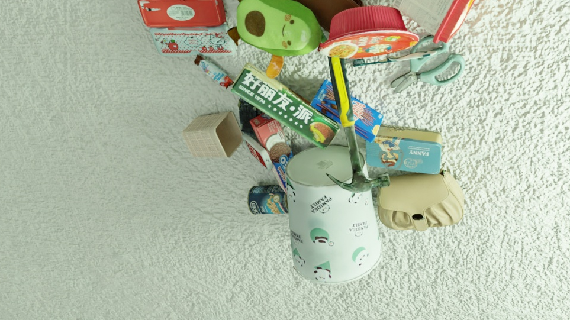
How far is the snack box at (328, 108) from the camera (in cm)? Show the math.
Edge pixels: (316, 92), (378, 130)
Physical span across the view ≈ 15.9 cm
Apparent span = √((378 − 316)² + (130 − 92)²) = 73 px
Focal length ≈ 540 px
Distance from the camera = focal length × physical span ÷ apparent span = 540 × 15.9 ÷ 73 = 117.6 cm
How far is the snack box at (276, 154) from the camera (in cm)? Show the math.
Edge pixels: (254, 117), (286, 189)
Physical span across the view ≈ 18.9 cm
Apparent span = √((286 − 254)² + (189 − 117)²) = 79 px
Distance from the camera = focal length × physical span ÷ apparent span = 540 × 18.9 ÷ 79 = 129.2 cm
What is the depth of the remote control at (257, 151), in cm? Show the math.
Edge pixels: (242, 134), (273, 166)
Physical span across the view ≈ 10.8 cm
Apparent span = √((273 − 242)² + (166 − 134)²) = 45 px
Distance from the camera = focal length × physical span ÷ apparent span = 540 × 10.8 ÷ 45 = 129.6 cm
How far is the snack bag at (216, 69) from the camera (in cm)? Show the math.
Edge pixels: (195, 57), (231, 85)
Physical span across the view ≈ 10.6 cm
Apparent span = √((231 − 195)² + (85 − 57)²) = 46 px
Distance from the camera = focal length × physical span ÷ apparent span = 540 × 10.6 ÷ 46 = 124.4 cm
